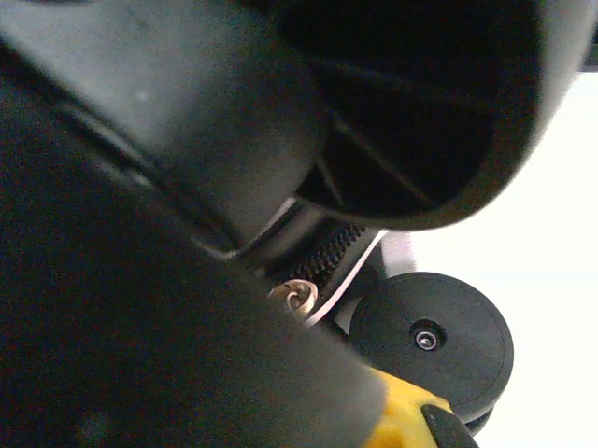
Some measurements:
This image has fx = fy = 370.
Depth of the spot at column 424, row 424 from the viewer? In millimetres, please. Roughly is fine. 59
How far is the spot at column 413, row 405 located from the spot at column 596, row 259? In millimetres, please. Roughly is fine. 171
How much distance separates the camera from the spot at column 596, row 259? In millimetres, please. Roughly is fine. 178
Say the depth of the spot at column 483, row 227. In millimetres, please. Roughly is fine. 203
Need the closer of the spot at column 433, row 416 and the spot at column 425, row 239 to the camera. spot at column 433, row 416
